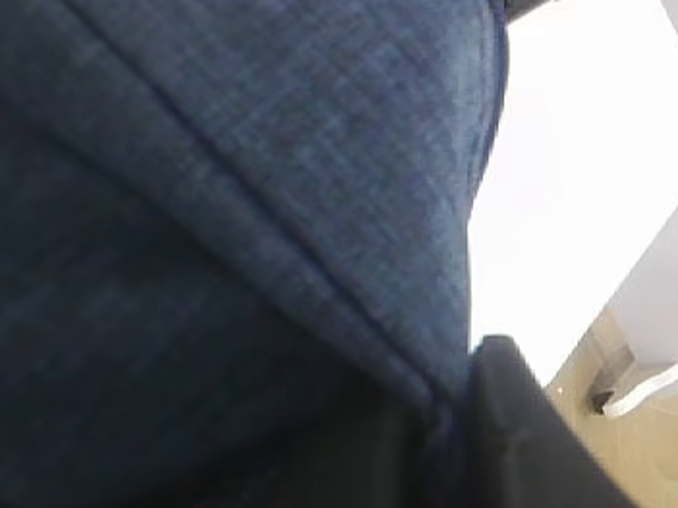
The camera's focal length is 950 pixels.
additional distance pixel <595, 68> beyond pixel <406, 468>	587 mm
pixel <296, 495> z-depth	84 mm
sensor-to-pixel <522, 236> distance	552 mm
nearer the camera, pixel <640, 24> or pixel <120, 294>	pixel <120, 294>
distance camera to pixel <449, 369>	97 mm
distance from pixel <296, 495> to pixel <595, 68>	641 mm
dist pixel <120, 294> to pixel <449, 369>	34 mm
